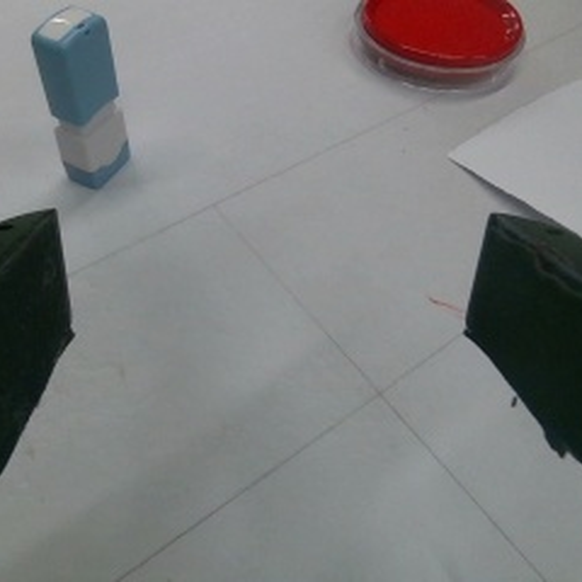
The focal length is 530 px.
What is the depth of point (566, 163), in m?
0.21
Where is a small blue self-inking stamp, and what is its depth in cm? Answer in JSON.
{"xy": [73, 37], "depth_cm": 15.9}
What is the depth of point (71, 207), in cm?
19.6
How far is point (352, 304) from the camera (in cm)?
17.4
